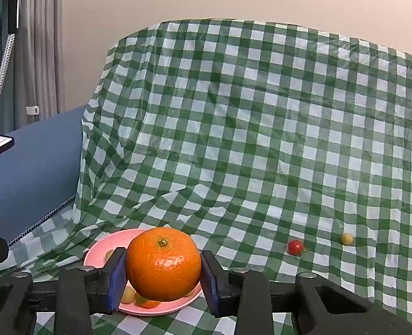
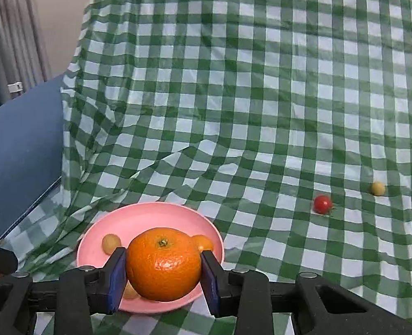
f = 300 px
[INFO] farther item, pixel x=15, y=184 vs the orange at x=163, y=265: pixel x=15, y=184
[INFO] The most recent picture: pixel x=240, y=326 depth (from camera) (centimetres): 6.6
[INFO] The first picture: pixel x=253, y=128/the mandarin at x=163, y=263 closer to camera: mandarin at x=163, y=263
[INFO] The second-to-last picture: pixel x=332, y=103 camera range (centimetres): 75.4
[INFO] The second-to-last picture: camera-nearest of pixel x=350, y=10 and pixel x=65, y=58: pixel x=350, y=10
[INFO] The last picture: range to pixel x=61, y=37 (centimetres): 98.6
